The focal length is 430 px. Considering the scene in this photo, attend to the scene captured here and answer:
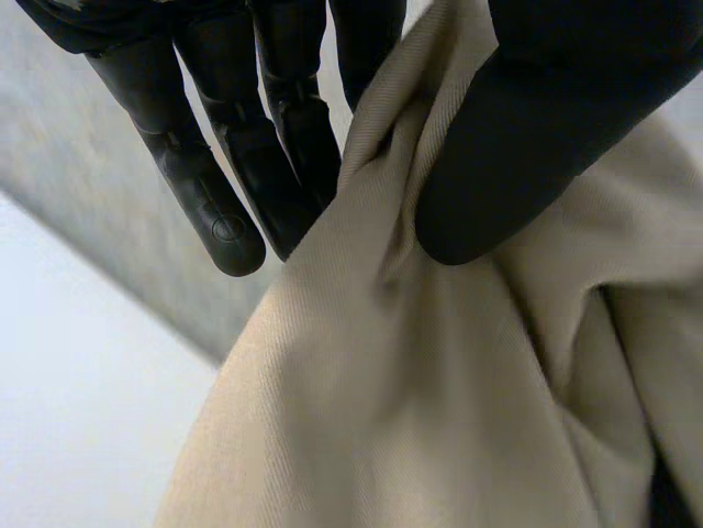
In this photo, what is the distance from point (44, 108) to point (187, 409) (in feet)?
1.278

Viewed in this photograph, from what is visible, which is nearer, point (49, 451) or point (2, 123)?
point (49, 451)

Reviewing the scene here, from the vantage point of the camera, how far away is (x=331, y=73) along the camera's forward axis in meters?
0.472

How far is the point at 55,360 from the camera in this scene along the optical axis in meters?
0.449

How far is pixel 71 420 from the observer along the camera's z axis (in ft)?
1.424

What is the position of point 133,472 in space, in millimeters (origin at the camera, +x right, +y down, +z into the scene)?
(-223, 208, 435)

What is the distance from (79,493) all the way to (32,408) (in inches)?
3.79

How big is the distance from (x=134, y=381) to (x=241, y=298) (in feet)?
0.459

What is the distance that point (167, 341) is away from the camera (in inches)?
19.10

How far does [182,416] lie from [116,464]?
0.244 feet

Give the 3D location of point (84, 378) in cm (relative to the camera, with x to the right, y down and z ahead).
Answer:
(-28.1, 11.6, 44.7)

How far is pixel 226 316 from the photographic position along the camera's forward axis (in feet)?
1.605

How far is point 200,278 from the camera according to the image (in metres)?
0.490

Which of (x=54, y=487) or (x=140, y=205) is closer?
(x=54, y=487)

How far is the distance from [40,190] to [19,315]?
0.151 m

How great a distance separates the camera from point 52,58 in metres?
0.500

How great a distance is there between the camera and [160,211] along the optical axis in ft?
1.615

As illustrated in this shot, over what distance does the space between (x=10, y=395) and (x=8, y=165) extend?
274 millimetres

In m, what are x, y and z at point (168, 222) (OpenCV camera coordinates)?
(-0.211, -0.051, 0.492)

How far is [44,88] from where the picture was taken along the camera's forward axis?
0.502m

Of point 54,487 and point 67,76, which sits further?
point 67,76
